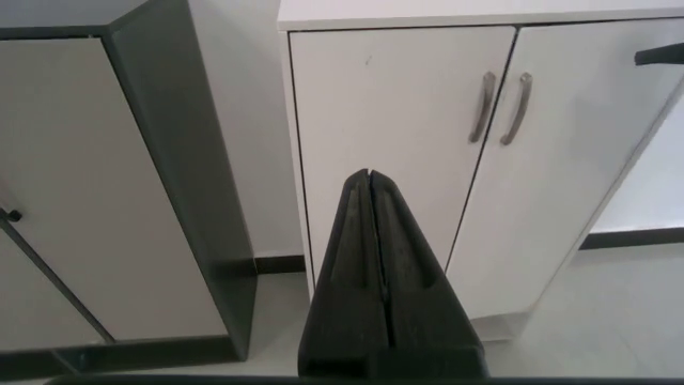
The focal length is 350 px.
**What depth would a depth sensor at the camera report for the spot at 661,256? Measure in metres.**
Approx. 0.937 metres

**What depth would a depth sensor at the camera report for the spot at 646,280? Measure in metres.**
Approx. 0.892 metres

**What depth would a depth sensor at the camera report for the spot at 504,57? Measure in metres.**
Approx. 0.365 metres

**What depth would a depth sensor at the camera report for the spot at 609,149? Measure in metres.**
Approx. 0.448 metres

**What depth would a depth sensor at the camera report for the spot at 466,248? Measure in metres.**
Approx. 0.556 metres

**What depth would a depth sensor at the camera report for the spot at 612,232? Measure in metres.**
Approx. 0.945 metres

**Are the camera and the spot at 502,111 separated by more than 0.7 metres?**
No

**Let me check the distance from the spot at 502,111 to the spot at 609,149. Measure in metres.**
Approx. 0.170 metres

